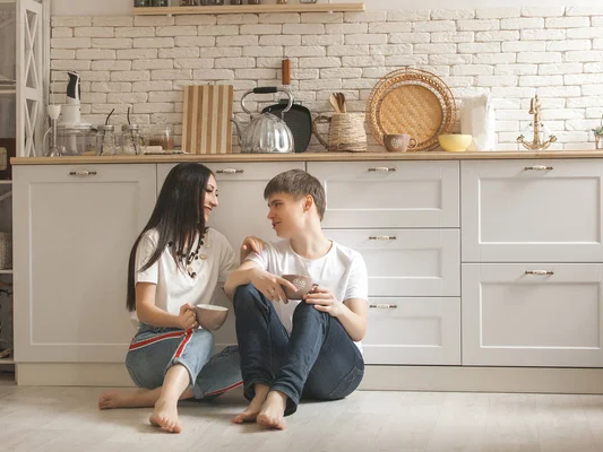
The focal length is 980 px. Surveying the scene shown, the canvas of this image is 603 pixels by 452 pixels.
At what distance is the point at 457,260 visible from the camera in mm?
3919

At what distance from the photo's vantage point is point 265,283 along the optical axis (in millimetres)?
3518

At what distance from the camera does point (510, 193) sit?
12.8 ft

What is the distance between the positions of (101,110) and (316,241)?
4.87ft

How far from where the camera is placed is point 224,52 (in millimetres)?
4628

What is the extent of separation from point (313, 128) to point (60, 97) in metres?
1.24

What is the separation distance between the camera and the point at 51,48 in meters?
4.70

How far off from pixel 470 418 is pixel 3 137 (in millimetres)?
2634

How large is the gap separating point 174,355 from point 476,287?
1.26m

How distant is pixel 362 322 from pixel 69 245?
1.31 metres

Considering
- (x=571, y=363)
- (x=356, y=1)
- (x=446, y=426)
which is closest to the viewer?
(x=446, y=426)

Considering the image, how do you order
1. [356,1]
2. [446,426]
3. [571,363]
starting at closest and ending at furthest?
[446,426] → [571,363] → [356,1]

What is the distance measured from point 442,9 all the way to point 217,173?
1.36m

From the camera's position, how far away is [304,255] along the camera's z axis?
3.78 m

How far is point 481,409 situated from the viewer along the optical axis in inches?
141

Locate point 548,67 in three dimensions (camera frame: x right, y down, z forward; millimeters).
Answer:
(1122, -723, 4476)

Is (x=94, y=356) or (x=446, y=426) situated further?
(x=94, y=356)

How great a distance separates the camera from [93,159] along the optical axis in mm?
4032

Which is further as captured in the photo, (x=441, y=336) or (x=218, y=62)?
(x=218, y=62)

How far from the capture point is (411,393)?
3910 mm

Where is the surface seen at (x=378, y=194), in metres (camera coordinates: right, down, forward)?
(0.31, -0.13, 3.95)

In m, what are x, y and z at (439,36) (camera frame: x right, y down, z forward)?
(0.64, -0.87, 4.52)

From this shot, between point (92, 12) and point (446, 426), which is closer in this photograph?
point (446, 426)
